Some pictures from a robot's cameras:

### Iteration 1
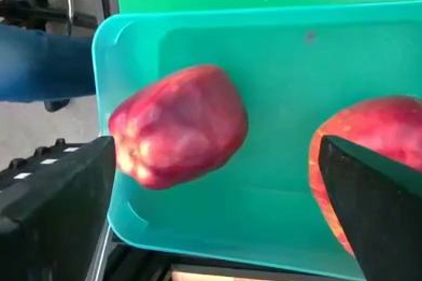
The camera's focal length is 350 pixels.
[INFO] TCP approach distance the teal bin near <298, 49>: 11.0 cm

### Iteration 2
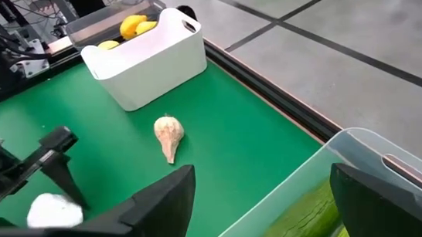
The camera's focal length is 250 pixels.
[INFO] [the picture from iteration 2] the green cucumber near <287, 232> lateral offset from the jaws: 3.7 cm to the right
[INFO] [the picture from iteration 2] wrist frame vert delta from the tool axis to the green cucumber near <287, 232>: 11.2 cm down
